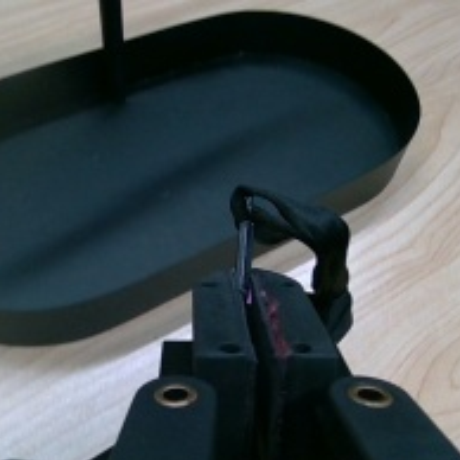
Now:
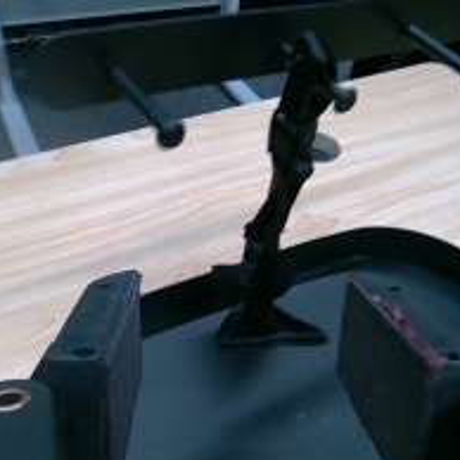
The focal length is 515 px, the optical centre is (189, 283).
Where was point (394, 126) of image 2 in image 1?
out of view
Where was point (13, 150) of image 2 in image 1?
out of view
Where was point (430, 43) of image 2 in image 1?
out of view
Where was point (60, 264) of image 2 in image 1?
out of view
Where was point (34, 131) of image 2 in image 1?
out of view
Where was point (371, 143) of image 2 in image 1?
out of view
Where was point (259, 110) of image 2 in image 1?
out of view
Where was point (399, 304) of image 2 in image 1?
on the gripper
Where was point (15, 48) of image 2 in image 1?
out of view
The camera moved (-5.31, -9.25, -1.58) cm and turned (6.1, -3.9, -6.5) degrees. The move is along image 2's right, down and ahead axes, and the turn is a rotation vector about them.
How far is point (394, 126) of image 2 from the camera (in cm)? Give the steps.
Same point in image 1: out of view, so can't triangulate
Estimated depth: about 49.9 cm
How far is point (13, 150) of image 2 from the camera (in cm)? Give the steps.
Same point in image 1: out of view, so can't triangulate
Estimated depth: about 142.0 cm
